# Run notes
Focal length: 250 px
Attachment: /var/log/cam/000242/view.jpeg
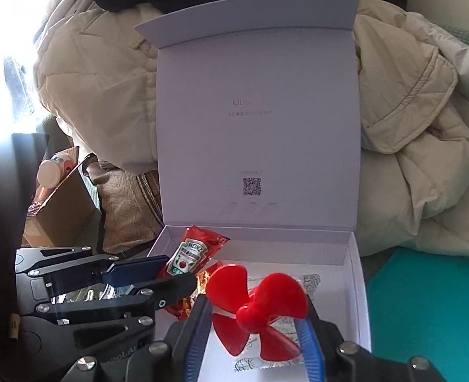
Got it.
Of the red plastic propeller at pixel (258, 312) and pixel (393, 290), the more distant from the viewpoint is pixel (393, 290).
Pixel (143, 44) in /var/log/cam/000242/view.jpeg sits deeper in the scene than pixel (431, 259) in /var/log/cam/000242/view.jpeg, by 6.8cm.
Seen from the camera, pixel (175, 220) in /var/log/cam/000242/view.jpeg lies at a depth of 29.3cm.
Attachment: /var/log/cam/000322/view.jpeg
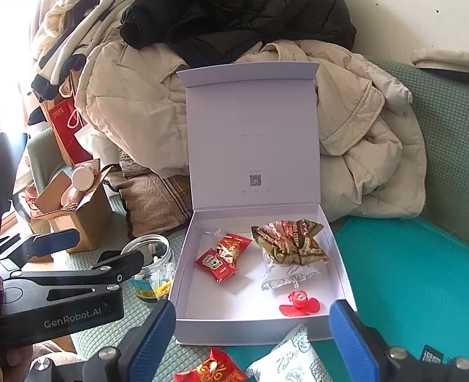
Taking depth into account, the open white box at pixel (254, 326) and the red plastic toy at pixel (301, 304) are 7.5cm apart.
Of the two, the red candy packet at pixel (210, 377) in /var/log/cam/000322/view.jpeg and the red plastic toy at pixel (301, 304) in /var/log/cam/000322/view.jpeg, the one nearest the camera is the red candy packet.
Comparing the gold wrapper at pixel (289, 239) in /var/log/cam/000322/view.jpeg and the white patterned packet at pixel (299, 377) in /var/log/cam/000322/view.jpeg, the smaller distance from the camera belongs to the white patterned packet.
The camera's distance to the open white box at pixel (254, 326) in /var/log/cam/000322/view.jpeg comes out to 24.1cm.
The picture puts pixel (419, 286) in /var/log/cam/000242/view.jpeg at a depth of 22.0cm.
